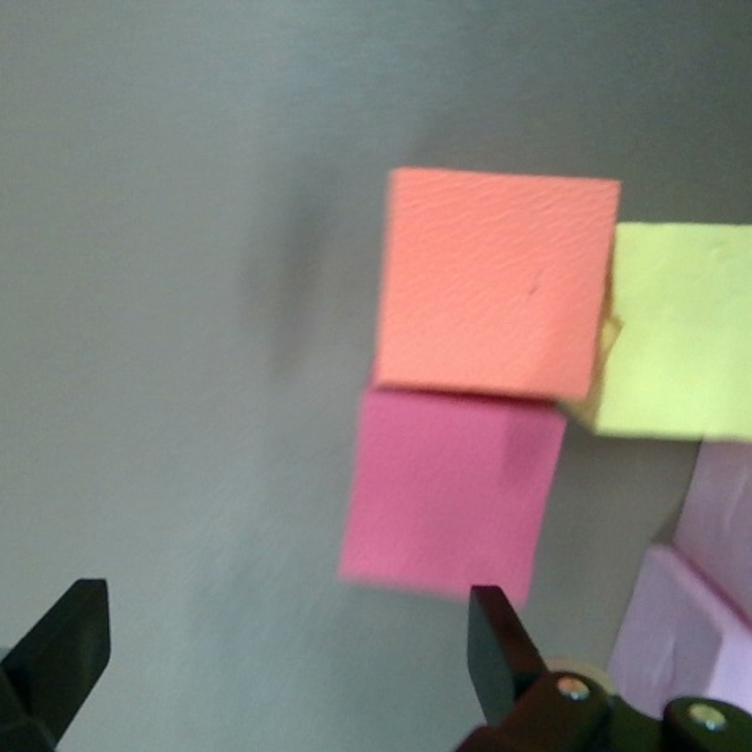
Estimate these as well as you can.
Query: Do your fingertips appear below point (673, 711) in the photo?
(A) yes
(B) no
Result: B
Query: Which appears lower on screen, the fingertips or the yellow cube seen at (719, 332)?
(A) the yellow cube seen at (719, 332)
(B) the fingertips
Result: B
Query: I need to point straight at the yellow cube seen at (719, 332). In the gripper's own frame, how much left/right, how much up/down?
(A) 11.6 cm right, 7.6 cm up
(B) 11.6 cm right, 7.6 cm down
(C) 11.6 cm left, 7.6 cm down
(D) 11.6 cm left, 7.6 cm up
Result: A
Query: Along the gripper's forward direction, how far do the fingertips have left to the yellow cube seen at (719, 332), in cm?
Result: 0.7 cm.
